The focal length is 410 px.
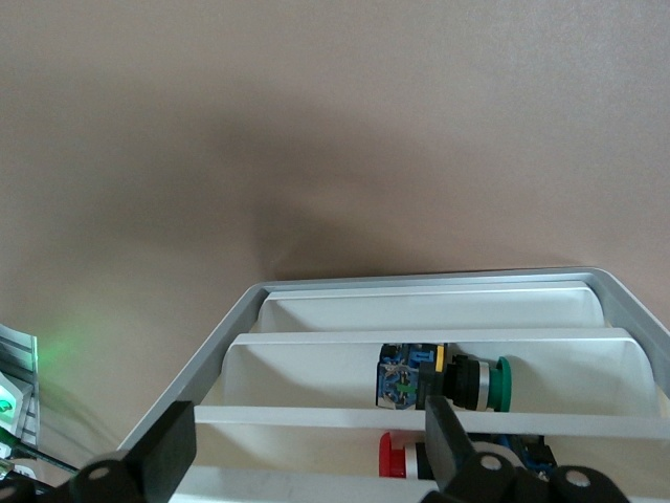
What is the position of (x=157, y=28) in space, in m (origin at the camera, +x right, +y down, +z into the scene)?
(-0.133, -0.167, 0.296)

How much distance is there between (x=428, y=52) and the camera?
0.871 feet

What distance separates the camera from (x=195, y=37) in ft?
0.960

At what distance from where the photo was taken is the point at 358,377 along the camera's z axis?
0.266 metres

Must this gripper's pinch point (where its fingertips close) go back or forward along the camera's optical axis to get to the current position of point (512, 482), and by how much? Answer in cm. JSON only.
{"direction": "back", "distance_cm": 6.6}

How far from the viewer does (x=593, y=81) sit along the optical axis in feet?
0.825

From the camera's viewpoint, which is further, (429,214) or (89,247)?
(89,247)

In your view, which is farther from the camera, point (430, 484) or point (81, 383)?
point (81, 383)

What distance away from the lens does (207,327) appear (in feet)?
1.331

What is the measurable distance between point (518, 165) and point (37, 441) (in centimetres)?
68.3

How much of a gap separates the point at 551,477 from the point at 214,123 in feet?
1.010

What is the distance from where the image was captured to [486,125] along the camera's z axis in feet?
0.903

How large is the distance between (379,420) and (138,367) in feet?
1.163

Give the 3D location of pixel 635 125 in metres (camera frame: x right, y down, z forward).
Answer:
(0.190, -0.083, 0.256)

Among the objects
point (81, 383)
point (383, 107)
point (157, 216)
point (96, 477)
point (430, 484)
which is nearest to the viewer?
point (96, 477)

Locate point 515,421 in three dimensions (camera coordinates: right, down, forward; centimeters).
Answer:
(8.0, 7.5, 18.2)

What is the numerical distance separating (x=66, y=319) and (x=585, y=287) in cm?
50.3

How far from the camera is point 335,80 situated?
0.284 m

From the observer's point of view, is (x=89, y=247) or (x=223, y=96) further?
(x=89, y=247)

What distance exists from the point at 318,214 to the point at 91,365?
1.129 ft

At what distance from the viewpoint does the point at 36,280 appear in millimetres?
430

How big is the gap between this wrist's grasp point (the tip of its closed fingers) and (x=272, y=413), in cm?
5.8

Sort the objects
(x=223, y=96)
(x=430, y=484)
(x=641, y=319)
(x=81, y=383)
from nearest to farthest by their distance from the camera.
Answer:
(x=430, y=484), (x=641, y=319), (x=223, y=96), (x=81, y=383)

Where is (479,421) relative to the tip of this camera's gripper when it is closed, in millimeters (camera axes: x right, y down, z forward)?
(76, 14, 22)

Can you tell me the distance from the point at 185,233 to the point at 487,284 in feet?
0.853

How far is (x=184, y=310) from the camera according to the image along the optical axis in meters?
0.403

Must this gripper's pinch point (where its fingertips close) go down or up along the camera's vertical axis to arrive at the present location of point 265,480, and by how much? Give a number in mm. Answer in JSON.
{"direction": "down", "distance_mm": 30}
